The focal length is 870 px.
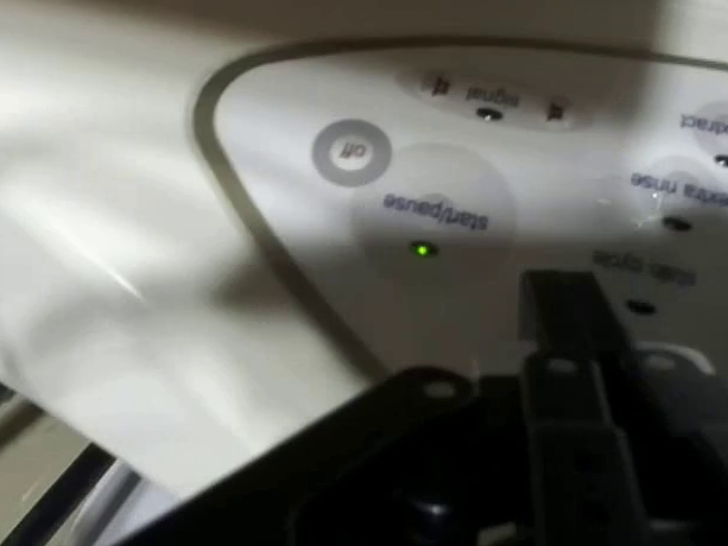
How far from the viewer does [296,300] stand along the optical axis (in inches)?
7.46

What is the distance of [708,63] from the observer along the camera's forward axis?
0.705 feet

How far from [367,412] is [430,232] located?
3.35 inches

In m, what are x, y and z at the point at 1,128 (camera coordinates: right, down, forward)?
(-0.085, -0.034, 0.209)

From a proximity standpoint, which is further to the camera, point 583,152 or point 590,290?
point 583,152

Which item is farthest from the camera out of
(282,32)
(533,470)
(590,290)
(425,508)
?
(282,32)

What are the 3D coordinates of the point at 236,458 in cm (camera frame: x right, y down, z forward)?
(-2.8, 4.1, 19.6)

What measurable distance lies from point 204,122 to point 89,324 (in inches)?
2.16

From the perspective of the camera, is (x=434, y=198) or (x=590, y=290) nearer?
(x=590, y=290)

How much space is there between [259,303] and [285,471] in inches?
3.48

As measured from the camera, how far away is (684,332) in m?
0.18

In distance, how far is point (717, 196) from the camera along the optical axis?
196 mm

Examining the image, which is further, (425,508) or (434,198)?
(434,198)

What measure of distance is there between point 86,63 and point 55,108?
14mm

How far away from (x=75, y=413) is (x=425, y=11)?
0.14 m

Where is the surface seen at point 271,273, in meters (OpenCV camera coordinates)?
(-0.020, 0.000, 0.192)

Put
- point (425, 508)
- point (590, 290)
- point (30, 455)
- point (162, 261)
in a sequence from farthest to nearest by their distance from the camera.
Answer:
1. point (30, 455)
2. point (162, 261)
3. point (590, 290)
4. point (425, 508)

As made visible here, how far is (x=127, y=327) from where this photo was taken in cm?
20.1

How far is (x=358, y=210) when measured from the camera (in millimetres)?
198

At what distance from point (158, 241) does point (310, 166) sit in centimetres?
3.8

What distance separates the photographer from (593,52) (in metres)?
0.22

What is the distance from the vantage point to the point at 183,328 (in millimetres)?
193

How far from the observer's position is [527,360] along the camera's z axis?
13.0cm
